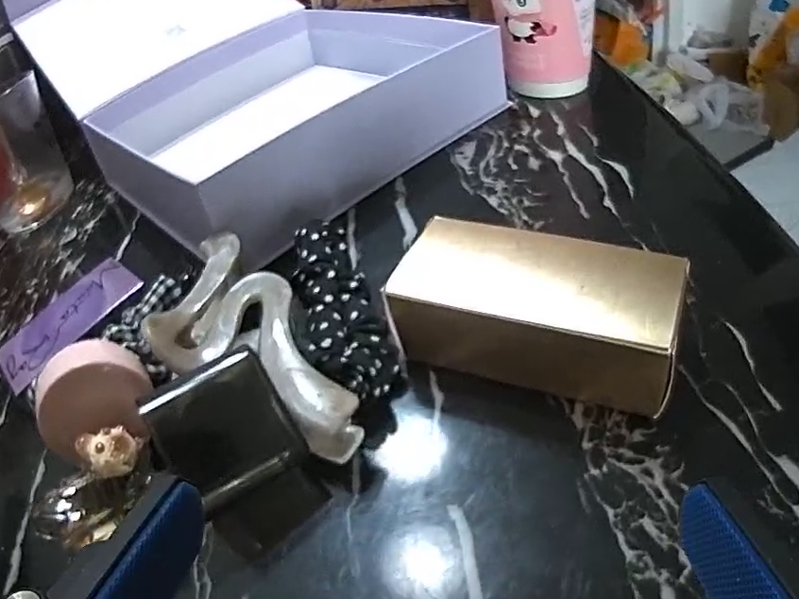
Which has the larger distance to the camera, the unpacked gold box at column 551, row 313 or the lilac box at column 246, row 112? the lilac box
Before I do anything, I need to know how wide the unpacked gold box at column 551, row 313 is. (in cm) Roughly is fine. around 5 cm
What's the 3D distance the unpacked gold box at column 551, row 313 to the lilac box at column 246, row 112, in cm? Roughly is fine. around 35 cm
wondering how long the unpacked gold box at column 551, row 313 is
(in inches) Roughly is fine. around 4 in
